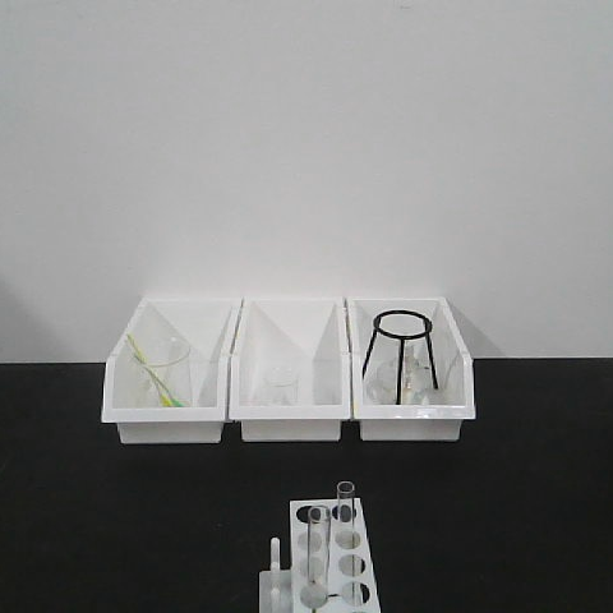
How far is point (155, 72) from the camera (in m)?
0.843
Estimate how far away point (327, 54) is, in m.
0.835
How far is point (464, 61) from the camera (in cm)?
84.3
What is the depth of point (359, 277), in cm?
96.9
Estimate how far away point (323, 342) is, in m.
1.000
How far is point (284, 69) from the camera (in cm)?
84.3
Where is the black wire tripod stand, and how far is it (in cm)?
(402, 323), 98.1 cm
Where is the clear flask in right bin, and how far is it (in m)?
(405, 378), 0.898 m
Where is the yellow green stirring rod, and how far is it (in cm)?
(166, 393), 90.3 cm
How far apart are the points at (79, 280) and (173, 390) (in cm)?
22.8
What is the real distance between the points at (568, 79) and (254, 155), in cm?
44.4
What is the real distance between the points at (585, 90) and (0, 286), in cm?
90.4
